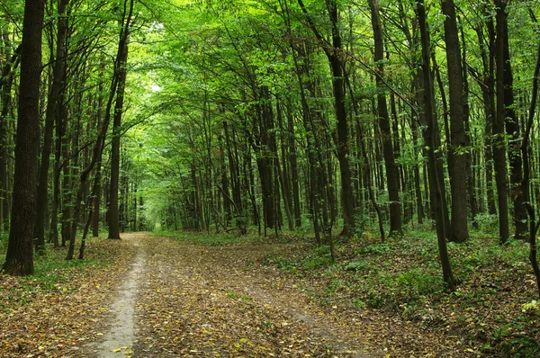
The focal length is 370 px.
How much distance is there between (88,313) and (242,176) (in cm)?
1846

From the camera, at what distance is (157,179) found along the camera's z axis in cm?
3750

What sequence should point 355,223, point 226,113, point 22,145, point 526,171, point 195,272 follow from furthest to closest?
point 226,113 > point 355,223 > point 195,272 > point 22,145 > point 526,171

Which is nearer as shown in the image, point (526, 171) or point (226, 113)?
point (526, 171)

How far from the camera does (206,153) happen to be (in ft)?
96.1

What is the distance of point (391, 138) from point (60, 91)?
12.4 meters

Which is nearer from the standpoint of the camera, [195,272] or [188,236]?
[195,272]

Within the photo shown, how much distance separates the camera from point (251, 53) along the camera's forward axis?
56.0 ft

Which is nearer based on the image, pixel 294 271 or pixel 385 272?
pixel 385 272

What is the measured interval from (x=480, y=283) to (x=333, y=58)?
34.8 ft

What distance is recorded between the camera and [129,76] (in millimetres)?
24859

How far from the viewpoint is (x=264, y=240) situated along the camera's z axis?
2102 centimetres

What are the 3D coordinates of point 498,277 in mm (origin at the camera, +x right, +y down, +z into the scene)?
(4633, 2001, 7504)

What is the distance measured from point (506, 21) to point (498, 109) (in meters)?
2.64

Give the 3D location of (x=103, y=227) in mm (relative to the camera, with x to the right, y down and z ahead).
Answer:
(-18848, 5436, 41719)

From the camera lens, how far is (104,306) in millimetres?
7770

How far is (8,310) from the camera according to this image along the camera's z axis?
269 inches

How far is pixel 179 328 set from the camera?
6449 mm

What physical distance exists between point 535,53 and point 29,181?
53.8 ft

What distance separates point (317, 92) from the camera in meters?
21.1

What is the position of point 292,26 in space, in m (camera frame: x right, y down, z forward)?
(0.82, -5.71, 13.82)

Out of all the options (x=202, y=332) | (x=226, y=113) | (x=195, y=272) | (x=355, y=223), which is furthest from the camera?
(x=226, y=113)

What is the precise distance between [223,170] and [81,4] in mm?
18437
